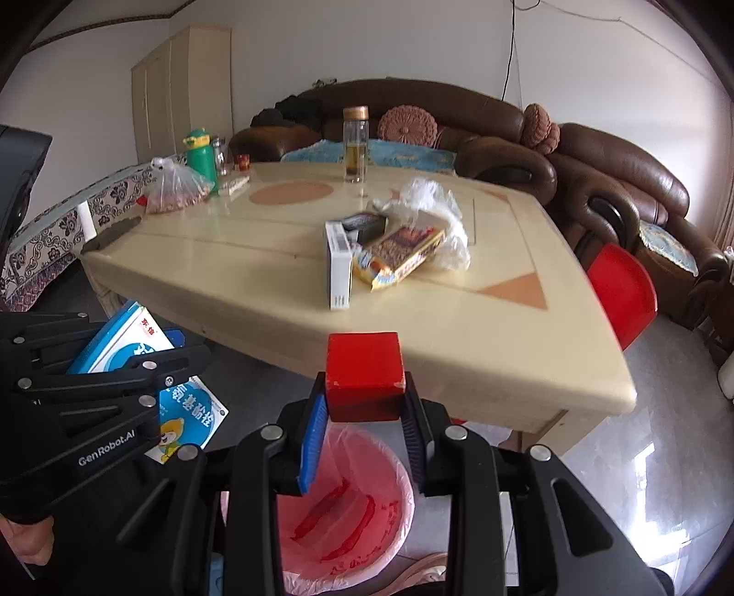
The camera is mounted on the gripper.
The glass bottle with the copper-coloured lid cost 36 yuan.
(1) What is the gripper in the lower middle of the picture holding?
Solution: A small red box
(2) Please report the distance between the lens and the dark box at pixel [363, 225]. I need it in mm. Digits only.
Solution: 389
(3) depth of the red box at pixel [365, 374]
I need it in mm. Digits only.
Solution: 105
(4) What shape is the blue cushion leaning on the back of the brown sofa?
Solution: It's round, but pink, not blue
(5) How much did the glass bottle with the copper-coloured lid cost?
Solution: The glass bottle cost 36 yuan.
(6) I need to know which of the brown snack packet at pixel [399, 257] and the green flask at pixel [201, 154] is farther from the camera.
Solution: green flask
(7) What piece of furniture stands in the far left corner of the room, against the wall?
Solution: A tall cream cabinet
